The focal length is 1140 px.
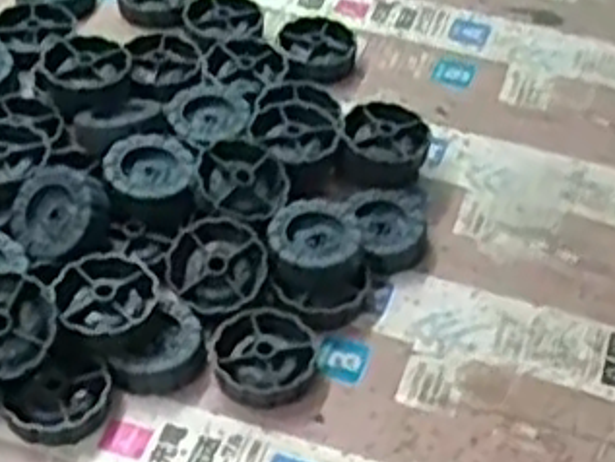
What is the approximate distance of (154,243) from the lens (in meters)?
0.471

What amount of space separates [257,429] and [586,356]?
5.35 inches

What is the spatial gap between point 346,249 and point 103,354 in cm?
10.1

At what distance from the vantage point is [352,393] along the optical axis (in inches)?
17.02

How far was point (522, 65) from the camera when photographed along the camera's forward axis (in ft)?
1.862

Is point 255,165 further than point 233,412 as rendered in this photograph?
Yes

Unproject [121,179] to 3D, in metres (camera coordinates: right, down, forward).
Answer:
(-0.076, -0.021, 0.472)

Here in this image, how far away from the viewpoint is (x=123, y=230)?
1.546ft

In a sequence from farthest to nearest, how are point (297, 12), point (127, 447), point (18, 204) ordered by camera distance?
point (297, 12), point (18, 204), point (127, 447)

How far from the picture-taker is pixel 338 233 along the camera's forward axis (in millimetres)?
458

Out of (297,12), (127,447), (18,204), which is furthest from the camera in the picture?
(297,12)

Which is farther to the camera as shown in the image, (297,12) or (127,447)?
(297,12)

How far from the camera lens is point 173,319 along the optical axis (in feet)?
1.450

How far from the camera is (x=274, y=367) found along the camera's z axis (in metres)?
0.427

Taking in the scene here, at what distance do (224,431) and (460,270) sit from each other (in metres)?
0.127

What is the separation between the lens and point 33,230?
0.463m

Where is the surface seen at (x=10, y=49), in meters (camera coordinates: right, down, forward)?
(-0.140, -0.085, 0.549)

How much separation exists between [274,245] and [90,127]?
0.347 ft

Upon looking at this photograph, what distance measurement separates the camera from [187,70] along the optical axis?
1.802 feet

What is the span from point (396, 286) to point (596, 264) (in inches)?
3.41

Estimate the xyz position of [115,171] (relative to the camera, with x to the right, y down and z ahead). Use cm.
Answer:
(-7.8, -2.4, 47.2)

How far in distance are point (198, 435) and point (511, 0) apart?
0.309m

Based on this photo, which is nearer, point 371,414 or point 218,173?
point 371,414
